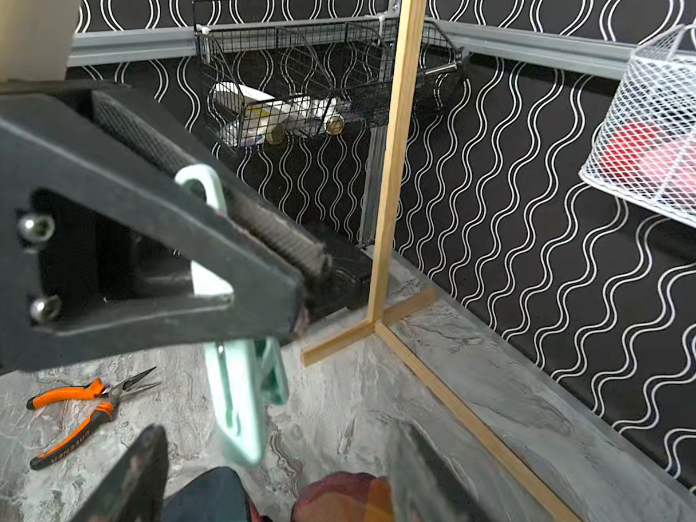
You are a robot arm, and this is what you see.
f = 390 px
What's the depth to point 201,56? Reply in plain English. Roughly 46.7 centimeters.
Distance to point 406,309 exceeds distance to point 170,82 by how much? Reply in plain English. Looks like 19.5 centimeters.
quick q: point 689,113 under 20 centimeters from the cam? No
